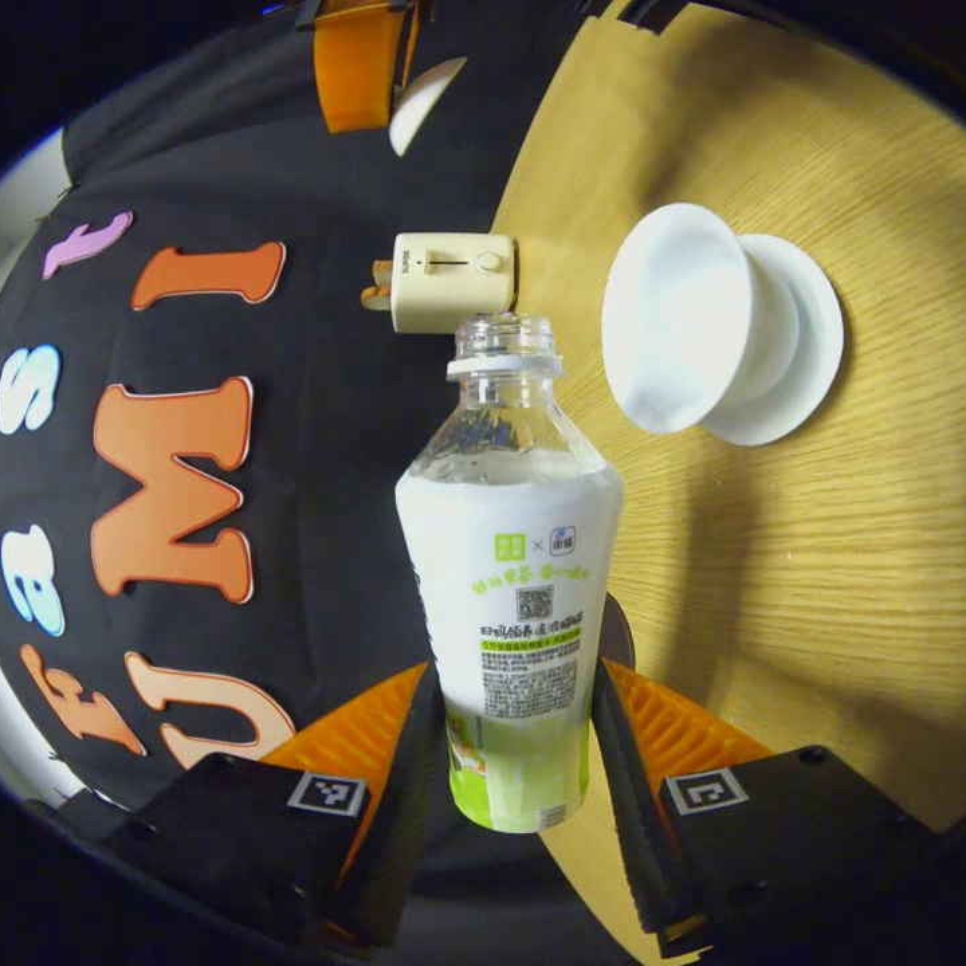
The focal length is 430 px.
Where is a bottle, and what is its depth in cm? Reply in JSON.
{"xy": [506, 487], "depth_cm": 8.6}
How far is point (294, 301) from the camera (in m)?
0.532
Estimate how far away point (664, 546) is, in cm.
19.6
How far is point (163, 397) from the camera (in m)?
0.479
